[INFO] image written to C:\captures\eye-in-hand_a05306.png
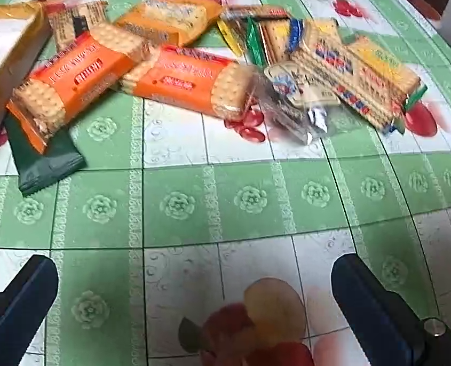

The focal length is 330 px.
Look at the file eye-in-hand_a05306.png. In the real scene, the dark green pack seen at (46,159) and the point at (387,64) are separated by 327 mm, point to point.
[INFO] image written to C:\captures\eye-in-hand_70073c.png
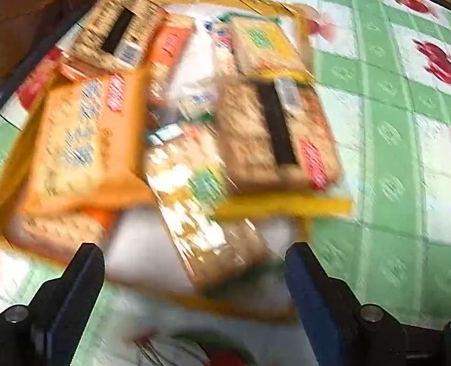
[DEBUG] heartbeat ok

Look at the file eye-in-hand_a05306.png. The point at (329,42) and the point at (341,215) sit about 151 mm from each other.
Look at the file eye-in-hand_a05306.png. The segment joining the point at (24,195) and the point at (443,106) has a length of 417 mm.
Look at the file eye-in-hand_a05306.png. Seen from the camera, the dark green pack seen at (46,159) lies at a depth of 202 mm.
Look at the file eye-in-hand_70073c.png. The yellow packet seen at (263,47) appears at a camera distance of 231 mm.
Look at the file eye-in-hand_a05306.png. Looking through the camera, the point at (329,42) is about 262 mm away.
